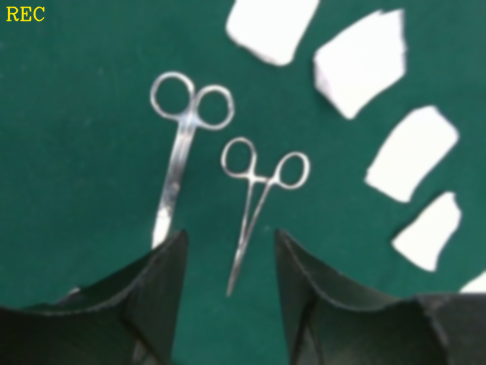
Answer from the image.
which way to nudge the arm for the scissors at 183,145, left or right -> Left.
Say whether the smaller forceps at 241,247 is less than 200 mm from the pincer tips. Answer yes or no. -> Yes.
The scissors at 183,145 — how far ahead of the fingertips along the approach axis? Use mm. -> 70 mm.
